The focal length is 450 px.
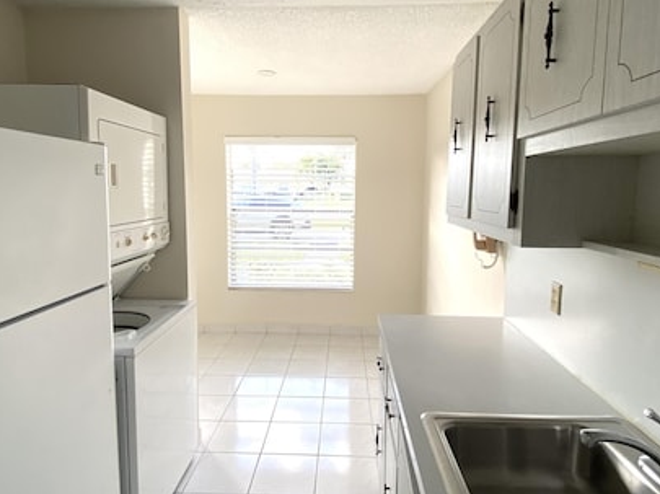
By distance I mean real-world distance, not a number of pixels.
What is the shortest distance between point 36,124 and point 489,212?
71.1 inches

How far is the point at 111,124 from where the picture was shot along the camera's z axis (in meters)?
1.93

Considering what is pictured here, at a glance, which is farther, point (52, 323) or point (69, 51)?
point (69, 51)

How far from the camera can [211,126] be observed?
14.7ft

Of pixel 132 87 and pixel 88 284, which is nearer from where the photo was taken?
pixel 88 284

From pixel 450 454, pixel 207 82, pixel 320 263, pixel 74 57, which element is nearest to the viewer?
pixel 450 454

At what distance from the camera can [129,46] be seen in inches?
96.4

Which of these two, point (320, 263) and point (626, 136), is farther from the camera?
point (320, 263)

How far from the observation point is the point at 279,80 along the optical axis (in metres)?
3.84

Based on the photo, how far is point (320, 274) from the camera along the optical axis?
471 centimetres

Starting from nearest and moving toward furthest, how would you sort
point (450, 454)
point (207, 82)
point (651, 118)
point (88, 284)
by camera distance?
point (651, 118), point (450, 454), point (88, 284), point (207, 82)

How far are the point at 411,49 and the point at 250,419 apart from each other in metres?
2.71

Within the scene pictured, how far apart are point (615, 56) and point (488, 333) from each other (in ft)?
4.73

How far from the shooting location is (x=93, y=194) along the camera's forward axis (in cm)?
153

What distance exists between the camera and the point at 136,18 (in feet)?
7.96

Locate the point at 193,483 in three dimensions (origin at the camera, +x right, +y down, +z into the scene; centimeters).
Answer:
(-72, 125, 243)

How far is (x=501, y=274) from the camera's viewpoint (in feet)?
7.86

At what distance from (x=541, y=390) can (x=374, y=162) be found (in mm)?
3279

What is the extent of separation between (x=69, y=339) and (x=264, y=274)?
3322 millimetres

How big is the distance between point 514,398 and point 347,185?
3327 mm

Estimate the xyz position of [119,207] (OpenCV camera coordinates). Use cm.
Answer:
(-91, -17, 196)

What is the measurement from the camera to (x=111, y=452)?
1686mm

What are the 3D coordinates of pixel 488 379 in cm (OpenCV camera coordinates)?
(55, 46, 159)
